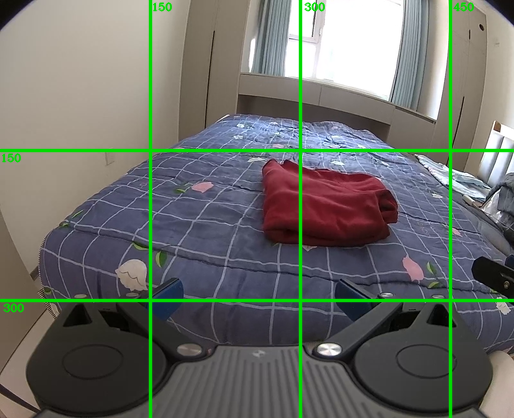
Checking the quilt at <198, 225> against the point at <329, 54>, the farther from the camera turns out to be the point at <329, 54>.
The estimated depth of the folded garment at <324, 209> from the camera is 0.4 meters.
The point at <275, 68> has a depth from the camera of 2.0 meters.
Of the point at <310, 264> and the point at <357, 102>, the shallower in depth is the point at <310, 264>.
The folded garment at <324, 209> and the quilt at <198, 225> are 0.2 meters apart.
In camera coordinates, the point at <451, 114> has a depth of 1.5 meters.
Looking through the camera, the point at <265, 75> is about 1.7 meters away.
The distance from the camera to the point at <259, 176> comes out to 0.6 meters.
